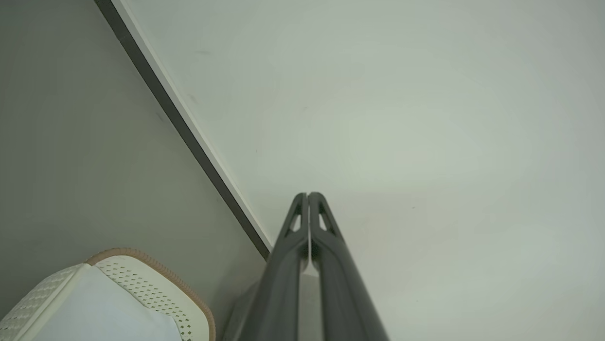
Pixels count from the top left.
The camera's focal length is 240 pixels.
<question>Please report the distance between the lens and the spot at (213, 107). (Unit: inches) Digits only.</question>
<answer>25.6</answer>
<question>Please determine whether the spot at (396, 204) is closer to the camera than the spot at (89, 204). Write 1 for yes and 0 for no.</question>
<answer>0</answer>
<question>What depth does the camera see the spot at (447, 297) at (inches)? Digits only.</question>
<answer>37.7</answer>
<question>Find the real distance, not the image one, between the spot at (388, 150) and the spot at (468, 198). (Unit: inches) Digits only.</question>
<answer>11.9</answer>
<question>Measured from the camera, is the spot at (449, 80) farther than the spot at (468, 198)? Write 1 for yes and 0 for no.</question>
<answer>0</answer>
